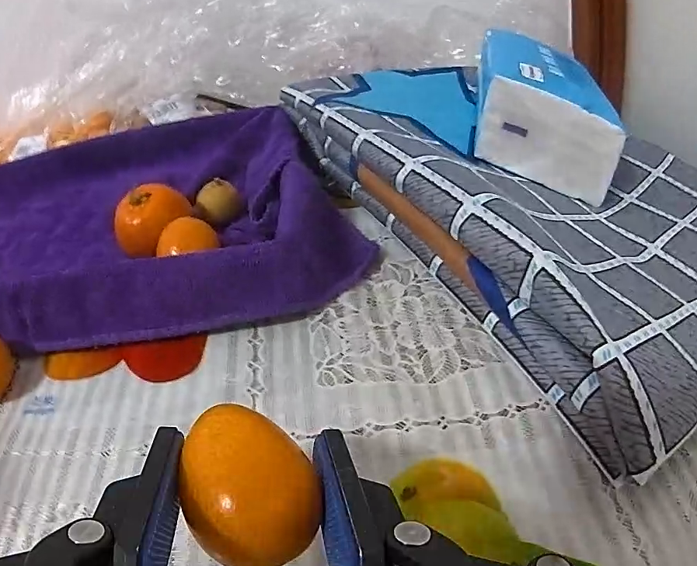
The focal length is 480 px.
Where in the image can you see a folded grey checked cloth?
[590,274]

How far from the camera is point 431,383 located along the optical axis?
0.595ft

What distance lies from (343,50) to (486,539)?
0.424m

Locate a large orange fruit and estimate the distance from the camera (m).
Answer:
[246, 487], 0.090 m

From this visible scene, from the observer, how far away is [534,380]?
17.3 cm

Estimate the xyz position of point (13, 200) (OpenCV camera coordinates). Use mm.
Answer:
(-282, -78, 334)

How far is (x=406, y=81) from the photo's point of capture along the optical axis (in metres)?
0.353

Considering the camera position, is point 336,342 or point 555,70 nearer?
point 336,342

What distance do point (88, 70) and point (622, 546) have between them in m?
0.563

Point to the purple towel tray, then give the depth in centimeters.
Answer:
(93, 305), 18.8 centimeters

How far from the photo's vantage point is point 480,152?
27.1cm

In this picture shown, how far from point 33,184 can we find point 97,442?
0.955 feet

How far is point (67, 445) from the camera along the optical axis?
15.6 cm

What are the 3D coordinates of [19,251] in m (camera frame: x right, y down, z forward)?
(-0.219, -0.025, 0.268)

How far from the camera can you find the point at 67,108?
16.11 inches

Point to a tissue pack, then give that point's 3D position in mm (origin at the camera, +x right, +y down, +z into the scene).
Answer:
(544,126), at (115, -89, 248)

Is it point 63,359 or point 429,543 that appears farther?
point 63,359

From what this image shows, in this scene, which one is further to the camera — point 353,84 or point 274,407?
point 353,84

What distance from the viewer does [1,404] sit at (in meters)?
0.170

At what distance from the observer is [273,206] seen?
0.791 ft

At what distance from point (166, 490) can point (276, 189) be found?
190 millimetres
